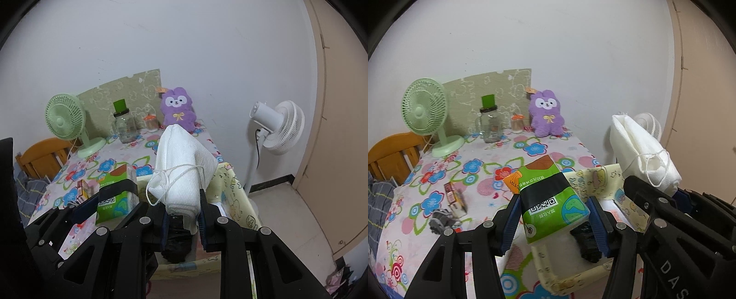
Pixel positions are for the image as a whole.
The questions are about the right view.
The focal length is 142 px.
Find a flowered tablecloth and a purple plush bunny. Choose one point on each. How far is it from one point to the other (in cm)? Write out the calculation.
Flowered tablecloth: at (478, 166), depth ~ 39.1 cm
Purple plush bunny: at (546, 114), depth ~ 53.5 cm
Gap across the image ~ 28.1 cm
Depth gap = 53.5 - 39.1 = 14.4 cm
Distance = sqrt(gap across the image**2 + depth gap**2) = sqrt(28.1**2 + 14.4**2) = 31.6 cm
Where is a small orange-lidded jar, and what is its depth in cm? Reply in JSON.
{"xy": [517, 122], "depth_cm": 56.1}
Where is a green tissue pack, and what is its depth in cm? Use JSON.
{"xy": [549, 202], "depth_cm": 10.4}
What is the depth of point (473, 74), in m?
0.461
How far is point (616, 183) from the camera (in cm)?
26.0
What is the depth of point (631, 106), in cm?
74.7
